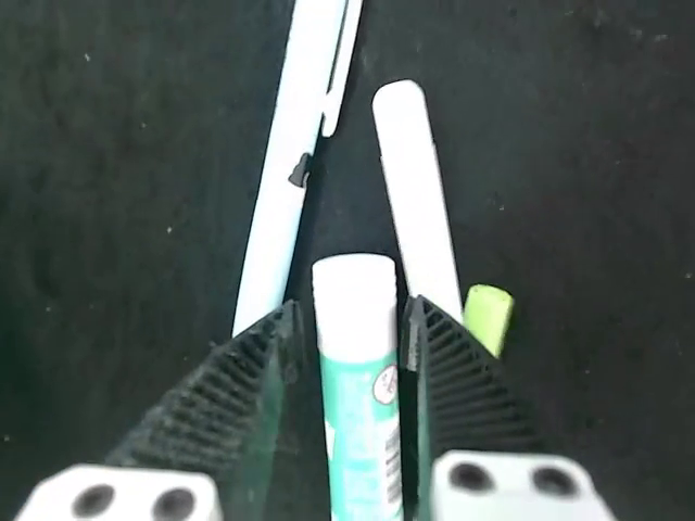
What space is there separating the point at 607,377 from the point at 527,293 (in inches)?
1.37

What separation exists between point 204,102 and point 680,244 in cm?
13.1

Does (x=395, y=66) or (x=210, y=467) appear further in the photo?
(x=395, y=66)

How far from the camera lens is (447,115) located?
12.6 centimetres

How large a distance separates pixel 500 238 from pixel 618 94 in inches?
1.80

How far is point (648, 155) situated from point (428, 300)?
0.07 meters

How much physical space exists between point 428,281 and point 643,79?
7.4 centimetres

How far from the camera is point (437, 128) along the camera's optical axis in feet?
0.42

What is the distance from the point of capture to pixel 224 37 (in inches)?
4.86

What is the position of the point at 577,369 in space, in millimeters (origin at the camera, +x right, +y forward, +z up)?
(67, 141, -33)

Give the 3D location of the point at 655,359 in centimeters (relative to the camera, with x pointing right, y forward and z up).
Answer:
(8.9, 14.0, -3.0)

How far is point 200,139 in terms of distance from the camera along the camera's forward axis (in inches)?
5.07

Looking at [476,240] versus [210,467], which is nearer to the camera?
[210,467]

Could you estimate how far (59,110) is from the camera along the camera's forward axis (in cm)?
12.8

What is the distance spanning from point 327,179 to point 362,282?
0.104 feet

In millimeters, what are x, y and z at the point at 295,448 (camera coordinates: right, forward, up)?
(-14, 148, -58)

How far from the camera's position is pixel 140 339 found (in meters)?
0.14

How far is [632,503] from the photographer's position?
150mm

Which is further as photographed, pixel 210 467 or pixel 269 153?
pixel 269 153

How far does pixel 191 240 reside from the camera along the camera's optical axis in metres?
0.13

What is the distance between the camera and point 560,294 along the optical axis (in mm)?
136
